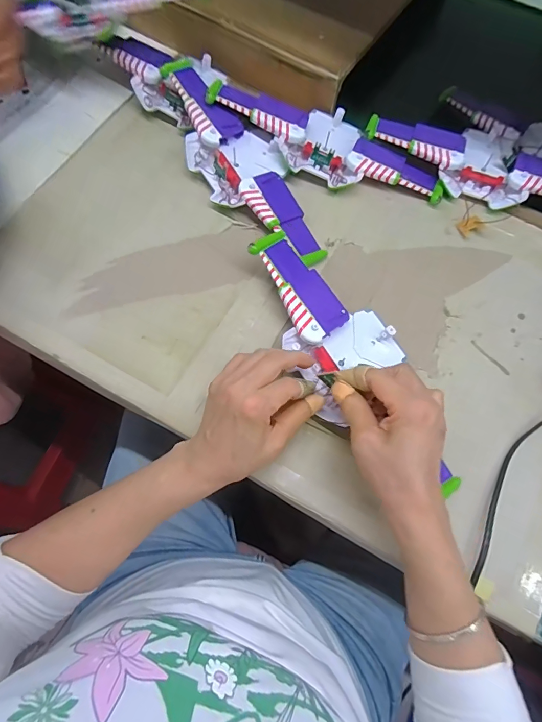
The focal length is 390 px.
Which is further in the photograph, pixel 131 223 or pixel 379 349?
pixel 131 223

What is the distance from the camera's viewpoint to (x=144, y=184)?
1.501ft

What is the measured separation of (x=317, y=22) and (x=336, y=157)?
0.184m

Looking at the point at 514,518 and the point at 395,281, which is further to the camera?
the point at 395,281

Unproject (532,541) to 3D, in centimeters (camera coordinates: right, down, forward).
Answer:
(23.4, 16.2, 35.2)

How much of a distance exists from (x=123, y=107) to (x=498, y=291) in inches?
20.36

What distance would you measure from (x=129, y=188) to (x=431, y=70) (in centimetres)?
61.1

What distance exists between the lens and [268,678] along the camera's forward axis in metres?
0.217

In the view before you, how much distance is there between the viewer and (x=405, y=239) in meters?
0.459

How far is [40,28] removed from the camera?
0.446 metres

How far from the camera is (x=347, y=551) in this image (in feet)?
2.280

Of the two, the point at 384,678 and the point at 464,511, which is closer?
the point at 464,511

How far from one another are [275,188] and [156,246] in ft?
0.493

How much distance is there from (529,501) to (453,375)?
0.133 metres

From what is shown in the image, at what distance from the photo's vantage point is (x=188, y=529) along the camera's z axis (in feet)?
1.589

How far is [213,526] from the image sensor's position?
1.675ft

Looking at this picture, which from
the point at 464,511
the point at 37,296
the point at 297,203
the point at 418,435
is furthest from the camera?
the point at 297,203

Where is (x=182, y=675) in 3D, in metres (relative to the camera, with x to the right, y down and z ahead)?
(-0.046, 0.163, 0.203)

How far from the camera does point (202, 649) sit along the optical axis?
219 mm

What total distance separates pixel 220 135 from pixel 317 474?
1.283 feet

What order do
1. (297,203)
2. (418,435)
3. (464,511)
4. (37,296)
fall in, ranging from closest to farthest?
(418,435) < (464,511) < (37,296) < (297,203)

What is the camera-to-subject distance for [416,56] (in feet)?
2.292

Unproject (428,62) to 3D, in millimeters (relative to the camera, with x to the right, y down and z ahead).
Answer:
(282, -538, 704)
